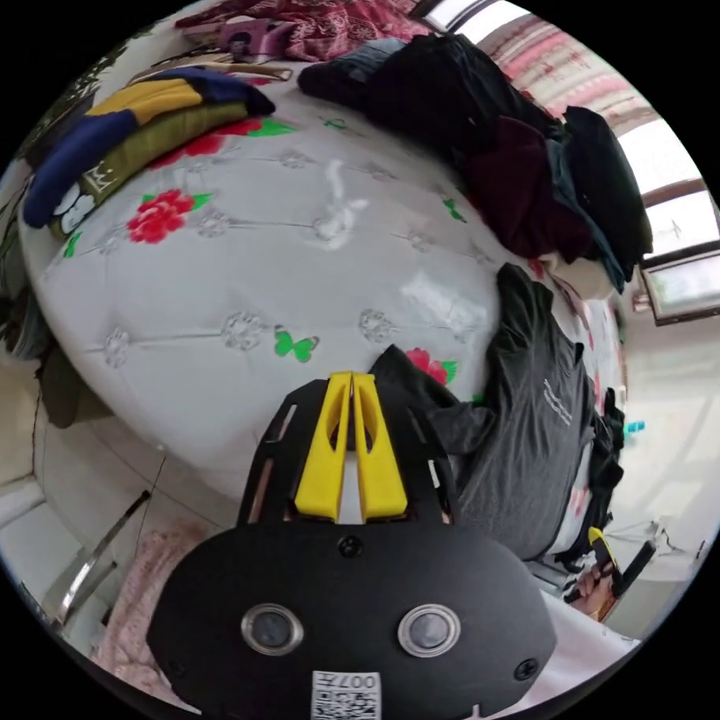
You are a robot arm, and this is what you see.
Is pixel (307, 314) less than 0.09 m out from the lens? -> no
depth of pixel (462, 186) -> about 0.329 m
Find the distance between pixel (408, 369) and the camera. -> about 0.208 m
